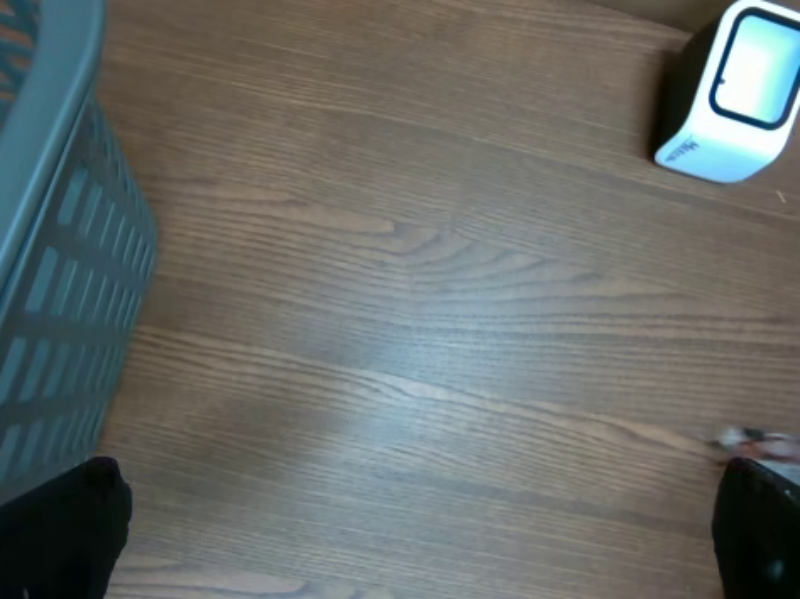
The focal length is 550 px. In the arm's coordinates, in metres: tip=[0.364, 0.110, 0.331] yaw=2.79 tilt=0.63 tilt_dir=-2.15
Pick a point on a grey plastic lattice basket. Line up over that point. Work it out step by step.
Grey plastic lattice basket: pixel (5, 236)
Spot straight below the gripper: (322, 407)
Gap right in the picture ≈ -0.104 m
Gap up in the picture ≈ 0.060 m
Picture right, in the arm's axes = (cos(yaw), sin(yaw)) = (cos(2.79), sin(2.79)) = (-0.939, 0.344)
Picture up, in the arm's axes = (-sin(yaw), cos(yaw)) = (-0.344, -0.939)
Move = gap right × picture right + gap up × picture up = -0.104 × (-0.939, 0.344) + 0.060 × (-0.344, -0.939) = (0.077, -0.092) m
New position = tip + move = (0.364, 0.110) + (0.077, -0.092) = (0.441, 0.018) m
Length of the move = √(0.077² + (-0.092)²) = 0.120 m
Lined up before moving (within 0.02 m)? 0.120 ≥ 0.02, so no
